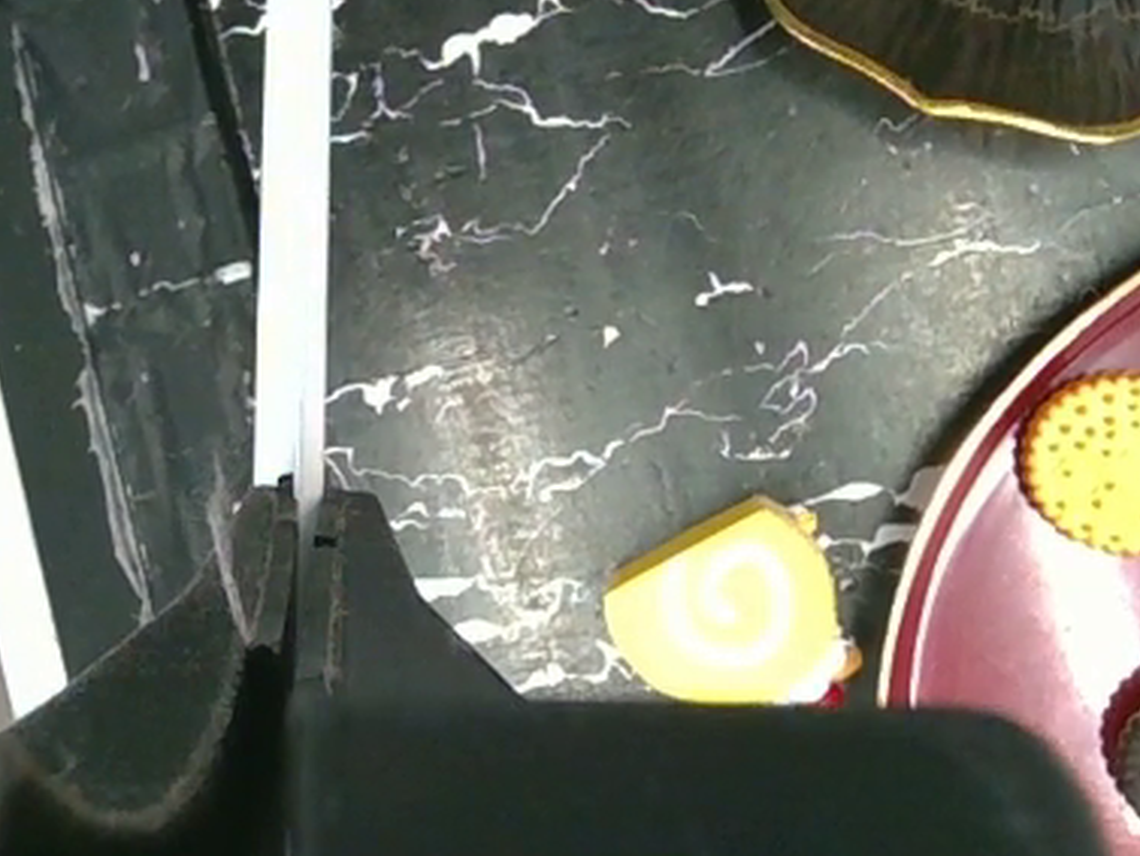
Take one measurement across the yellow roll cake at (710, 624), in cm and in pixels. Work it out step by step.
Real size: about 5.9 cm
Endpoints: (624, 658), (833, 578)
Apparent size = sqrt((833 - 624)^2 + (658 - 578)^2) = 224 px
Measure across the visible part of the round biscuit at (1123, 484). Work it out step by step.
Real size: about 4.8 cm
Endpoints: (1123, 370), (1123, 555)
Apparent size = 555 - 370 = 185 px
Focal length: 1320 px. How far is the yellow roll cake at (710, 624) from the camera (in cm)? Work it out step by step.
Depth = focal length * real size / apparent size = 1320 * 5.9 / 224 = 34.8 cm
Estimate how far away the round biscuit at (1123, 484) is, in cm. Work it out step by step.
Depth = focal length * real size / apparent size = 1320 * 4.8 / 185 = 34.2 cm
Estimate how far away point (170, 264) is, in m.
0.432
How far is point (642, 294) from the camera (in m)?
0.388
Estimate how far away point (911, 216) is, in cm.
36.6
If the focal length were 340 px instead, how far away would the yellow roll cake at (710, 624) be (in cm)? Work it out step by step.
Depth = focal length * real size / apparent size = 340 * 5.9 / 224 = 9.0 cm
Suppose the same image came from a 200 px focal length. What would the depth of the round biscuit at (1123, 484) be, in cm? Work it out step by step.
Depth = focal length * real size / apparent size = 200 * 4.8 / 185 = 5.2 cm
